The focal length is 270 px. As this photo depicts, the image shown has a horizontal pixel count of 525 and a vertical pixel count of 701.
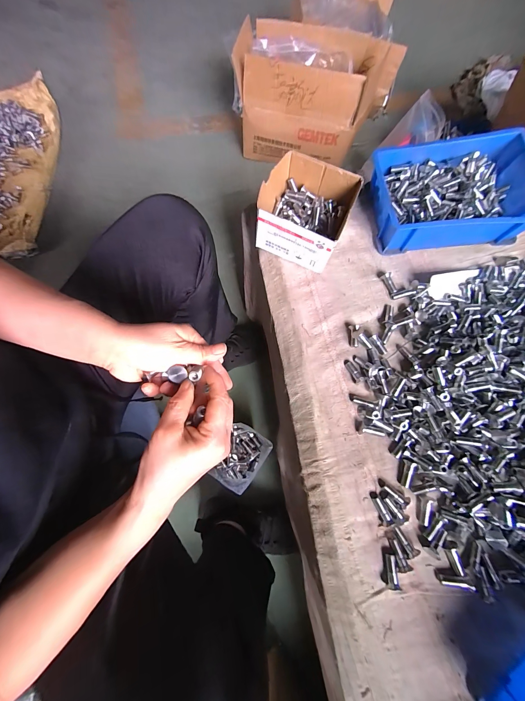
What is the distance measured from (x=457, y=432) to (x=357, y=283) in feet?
0.896

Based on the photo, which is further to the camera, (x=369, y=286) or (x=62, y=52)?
(x=62, y=52)

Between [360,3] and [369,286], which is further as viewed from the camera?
[360,3]

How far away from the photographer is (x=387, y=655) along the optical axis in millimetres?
318

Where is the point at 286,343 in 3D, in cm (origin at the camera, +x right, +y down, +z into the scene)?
(4.0, -1.2, 44.5)

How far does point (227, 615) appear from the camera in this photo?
0.301 meters

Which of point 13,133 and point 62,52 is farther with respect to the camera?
point 62,52

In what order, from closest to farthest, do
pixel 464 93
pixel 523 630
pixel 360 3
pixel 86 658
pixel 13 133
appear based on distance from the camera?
pixel 86 658 < pixel 523 630 < pixel 360 3 < pixel 13 133 < pixel 464 93

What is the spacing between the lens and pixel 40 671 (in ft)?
0.757

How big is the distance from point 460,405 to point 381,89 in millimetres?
1104

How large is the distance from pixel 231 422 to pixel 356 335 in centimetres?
26.5

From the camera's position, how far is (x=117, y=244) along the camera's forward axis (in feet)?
1.197

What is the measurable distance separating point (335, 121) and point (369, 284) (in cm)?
68.3

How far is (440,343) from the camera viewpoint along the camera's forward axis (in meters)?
0.428

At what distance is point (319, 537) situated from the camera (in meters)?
0.375

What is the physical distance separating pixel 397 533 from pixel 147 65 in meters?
1.839

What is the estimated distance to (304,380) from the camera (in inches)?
16.41

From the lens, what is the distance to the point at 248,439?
609 millimetres

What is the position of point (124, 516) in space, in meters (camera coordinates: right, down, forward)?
(-0.115, 0.139, 0.229)

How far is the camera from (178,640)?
0.256m

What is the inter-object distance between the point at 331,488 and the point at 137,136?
1282mm

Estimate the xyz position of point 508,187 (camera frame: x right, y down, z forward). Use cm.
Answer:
(43.2, -28.5, 48.1)

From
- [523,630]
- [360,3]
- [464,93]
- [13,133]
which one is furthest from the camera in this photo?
[464,93]
